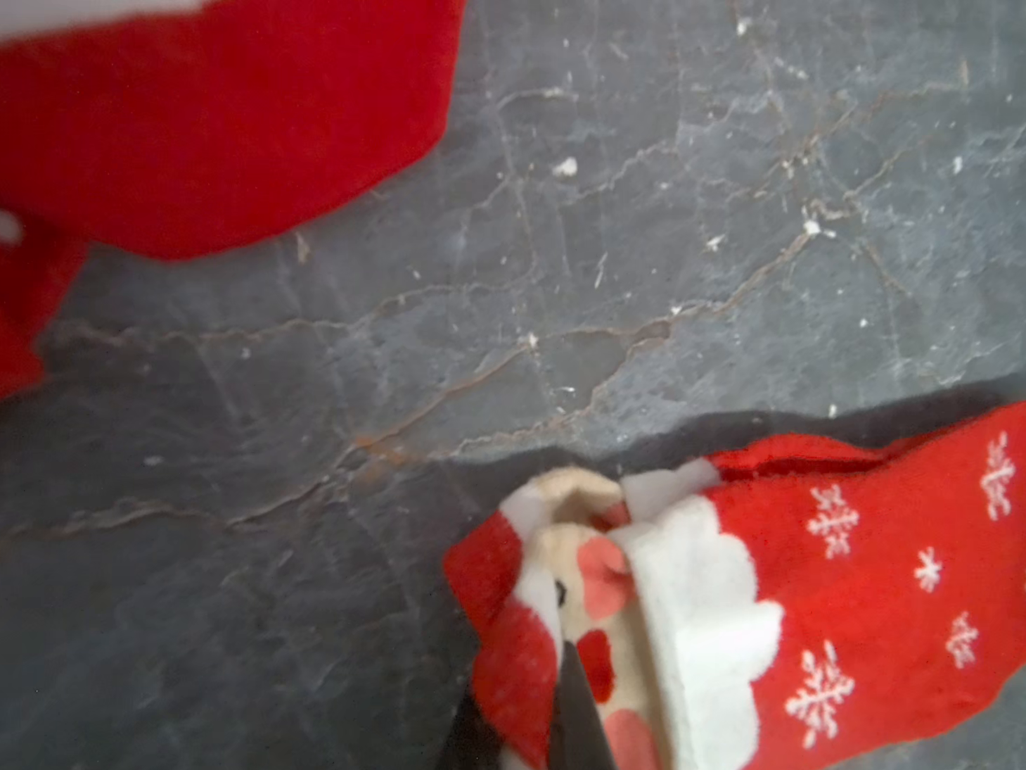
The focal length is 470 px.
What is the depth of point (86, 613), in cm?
7.5
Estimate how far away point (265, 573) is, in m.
0.084
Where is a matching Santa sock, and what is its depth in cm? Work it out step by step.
Location: (819, 600)
Opposite edges: (806, 436), (856, 753)
Size in pixels = √((856 - 806)² + (753 - 436)²) = 321 px
Actual size ≈ 7.9 cm
Distance from the camera = focal length × actual size / size in pixels = 470 × 7.9 / 321 = 11.6 cm
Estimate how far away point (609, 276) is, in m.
0.103
